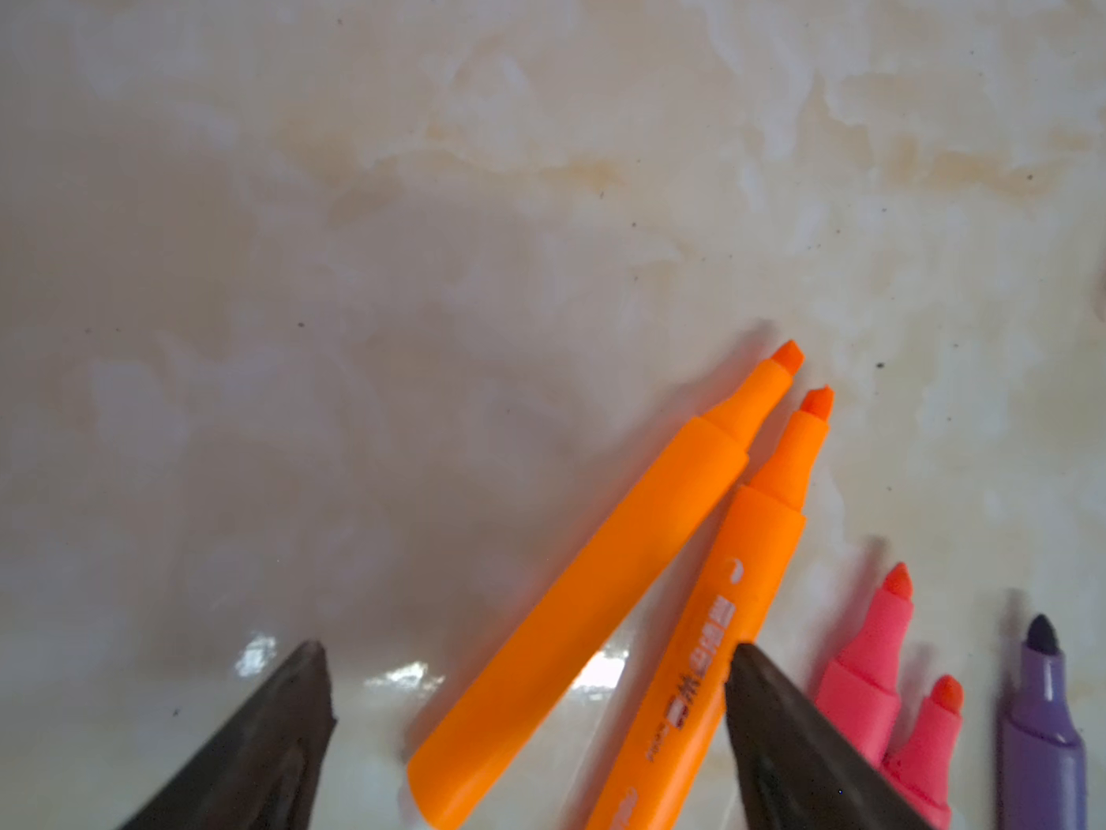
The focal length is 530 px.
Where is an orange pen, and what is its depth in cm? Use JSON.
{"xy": [471, 748], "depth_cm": 10.8}
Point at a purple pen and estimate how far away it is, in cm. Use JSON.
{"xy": [1040, 737], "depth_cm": 13.2}
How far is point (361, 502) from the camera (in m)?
0.112
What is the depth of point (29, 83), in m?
0.099
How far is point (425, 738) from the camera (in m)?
0.116
